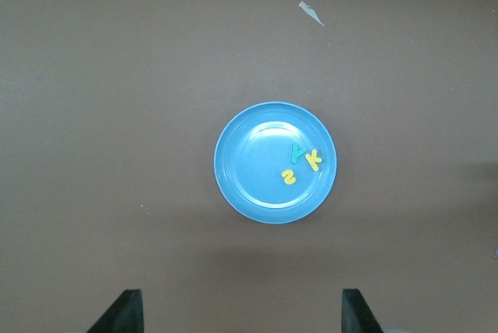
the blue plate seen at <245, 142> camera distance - 56.1 cm.
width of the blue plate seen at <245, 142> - 19.8 cm.
